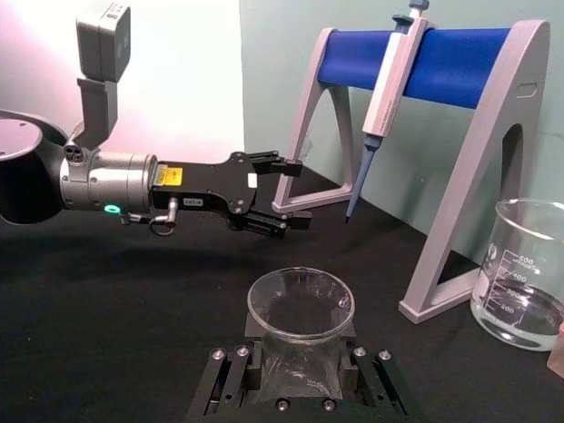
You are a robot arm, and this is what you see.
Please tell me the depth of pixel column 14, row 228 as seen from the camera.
52.1cm
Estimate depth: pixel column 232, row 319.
35.5cm
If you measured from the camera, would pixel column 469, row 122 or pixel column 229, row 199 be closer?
Pixel column 229, row 199
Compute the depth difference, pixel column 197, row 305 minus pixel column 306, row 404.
27.1cm
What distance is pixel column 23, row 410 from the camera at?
26.5cm
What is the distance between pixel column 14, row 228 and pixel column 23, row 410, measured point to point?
34.8cm
